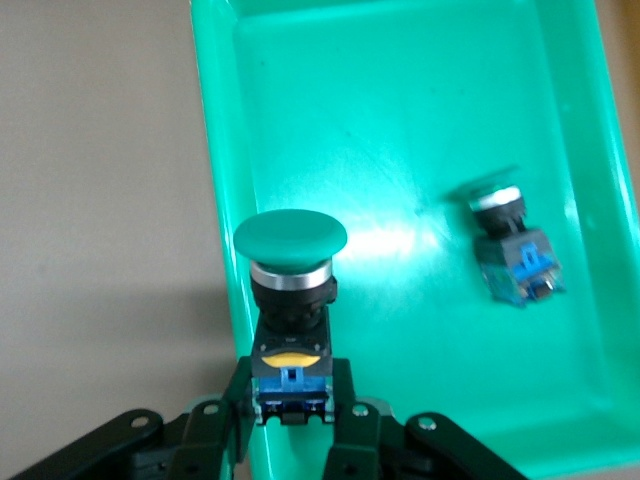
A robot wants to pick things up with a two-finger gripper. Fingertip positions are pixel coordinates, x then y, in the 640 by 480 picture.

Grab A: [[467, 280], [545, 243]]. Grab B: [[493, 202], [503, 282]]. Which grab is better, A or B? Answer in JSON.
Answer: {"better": "A", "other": "too_narrow"}

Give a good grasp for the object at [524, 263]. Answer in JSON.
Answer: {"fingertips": [[483, 174], [536, 303]]}

